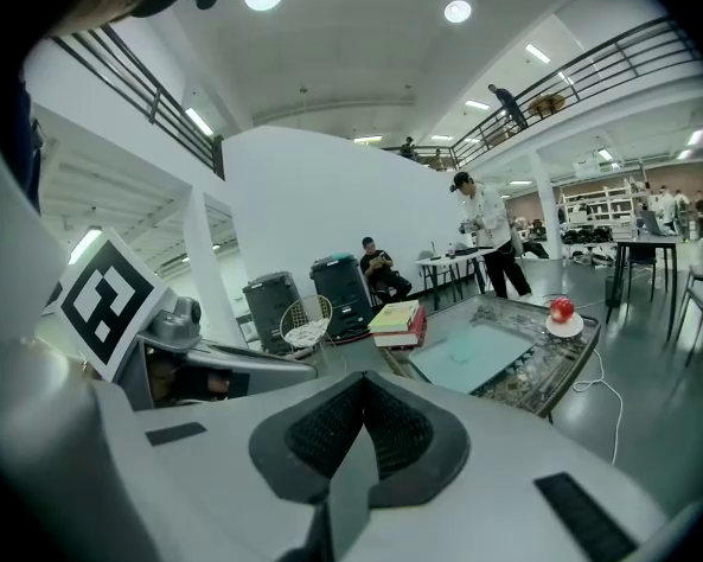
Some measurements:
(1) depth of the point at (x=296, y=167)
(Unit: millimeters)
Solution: It's 2556 millimeters away.
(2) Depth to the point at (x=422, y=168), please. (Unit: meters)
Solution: 2.958 meters or so.
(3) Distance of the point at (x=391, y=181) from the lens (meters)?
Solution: Roughly 2.831 meters from the viewpoint.
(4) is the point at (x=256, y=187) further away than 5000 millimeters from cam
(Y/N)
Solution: N
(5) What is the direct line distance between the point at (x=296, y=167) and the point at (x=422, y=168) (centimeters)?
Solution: About 228.0 centimeters, straight-line.
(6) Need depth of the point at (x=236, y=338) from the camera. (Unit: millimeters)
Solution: Approximately 1872 millimeters.
